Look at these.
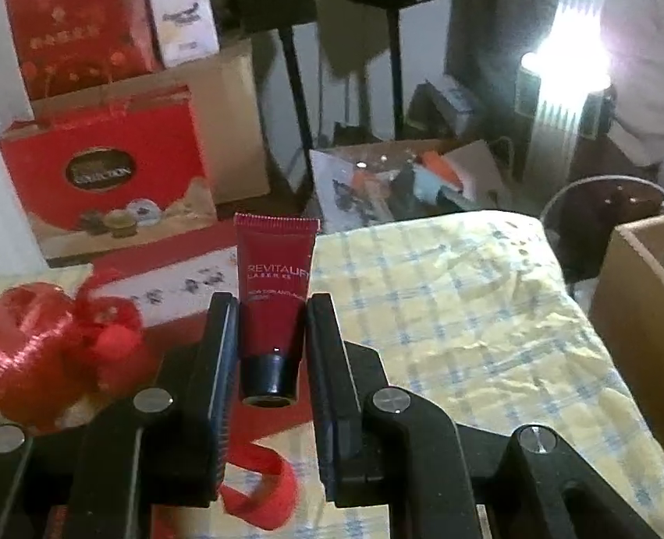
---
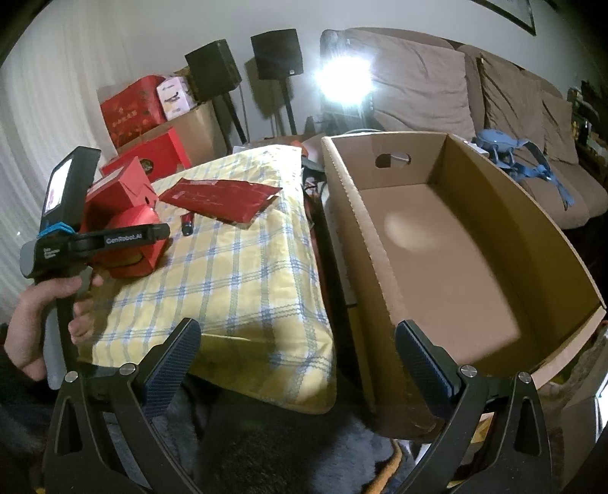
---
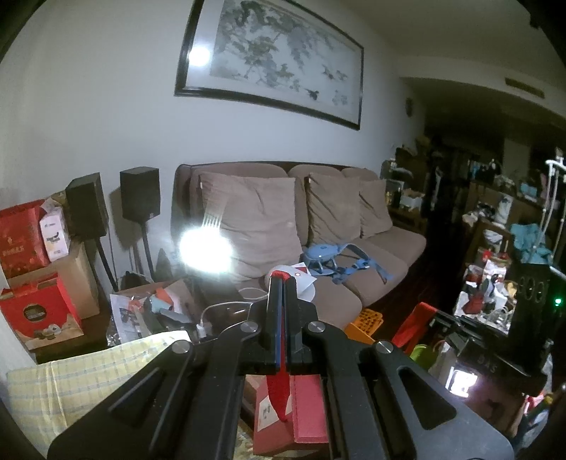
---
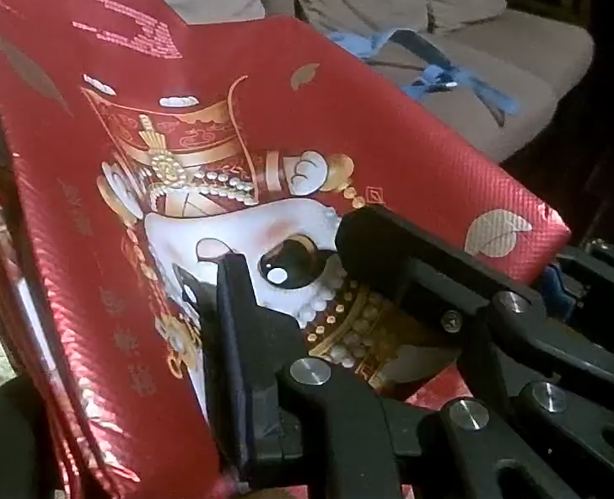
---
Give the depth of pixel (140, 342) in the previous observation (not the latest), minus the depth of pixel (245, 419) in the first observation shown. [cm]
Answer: 10.8
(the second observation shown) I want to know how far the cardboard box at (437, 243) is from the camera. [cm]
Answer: 28.8
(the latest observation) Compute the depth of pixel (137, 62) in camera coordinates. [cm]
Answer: 16.3
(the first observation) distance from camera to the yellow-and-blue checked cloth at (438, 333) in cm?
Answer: 36.5
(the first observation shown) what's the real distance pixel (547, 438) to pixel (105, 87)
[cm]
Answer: 75.3
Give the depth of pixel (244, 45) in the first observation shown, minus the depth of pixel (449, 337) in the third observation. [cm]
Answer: 60.5
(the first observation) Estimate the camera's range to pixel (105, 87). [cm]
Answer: 64.4
